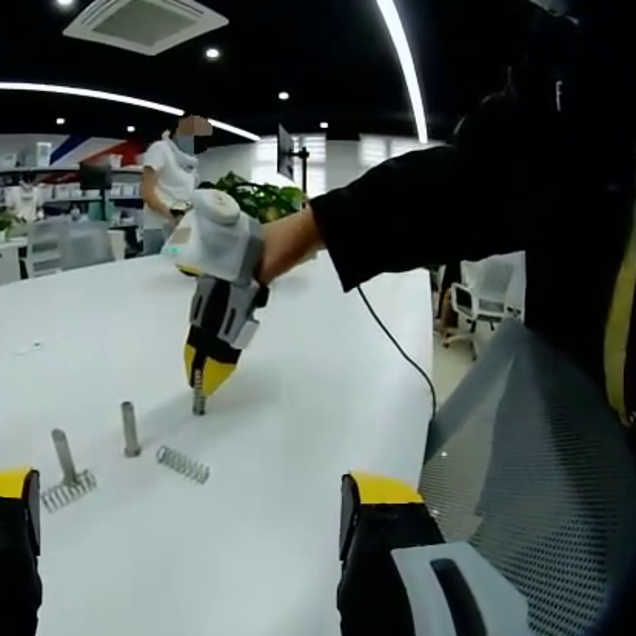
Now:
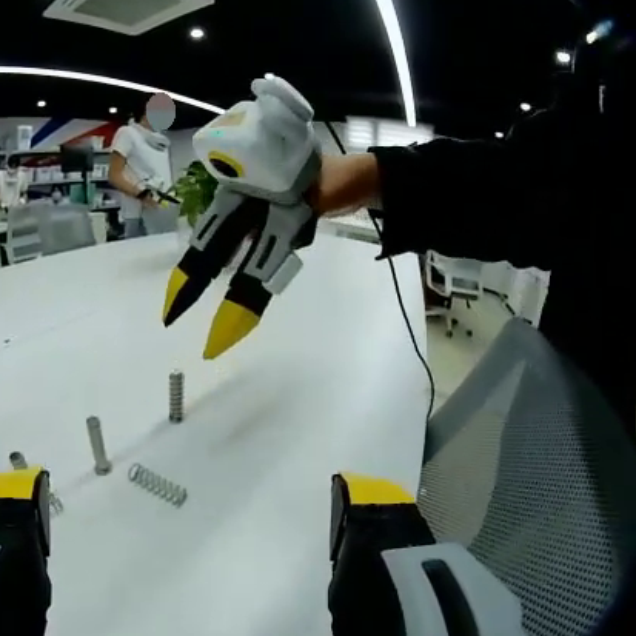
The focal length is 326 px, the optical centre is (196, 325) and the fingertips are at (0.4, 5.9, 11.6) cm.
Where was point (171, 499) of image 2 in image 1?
[195, 478]
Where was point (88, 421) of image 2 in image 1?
[122, 405]
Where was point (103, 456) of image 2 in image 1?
[135, 439]
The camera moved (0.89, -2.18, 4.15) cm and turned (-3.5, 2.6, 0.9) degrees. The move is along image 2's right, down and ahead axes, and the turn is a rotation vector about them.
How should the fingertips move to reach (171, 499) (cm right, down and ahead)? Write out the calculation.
In image 1: (195, 478)
Lens distortion: too large to triangulate
Depth by eye ~ 23.8 cm
Right of the camera ~ -2.0 cm
Down from the camera ~ 14.2 cm
Offset = (right, down, depth) - fingertips = (-2.0, 14.2, 23.8) - (0.4, 5.9, 11.6) = (-2.4, 8.3, 12.2) cm
Would the fingertips close on that exact spot? no
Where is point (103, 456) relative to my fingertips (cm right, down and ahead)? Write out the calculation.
In image 1: (135, 439)
Lens distortion: too large to triangulate
Depth by eye ~ 25.5 cm
Right of the camera ~ -7.9 cm
Down from the camera ~ 11.2 cm
Offset = (right, down, depth) - fingertips = (-7.9, 11.2, 25.5) - (0.4, 5.9, 11.6) = (-8.3, 5.3, 13.9) cm
Would the fingertips close on that exact spot? no
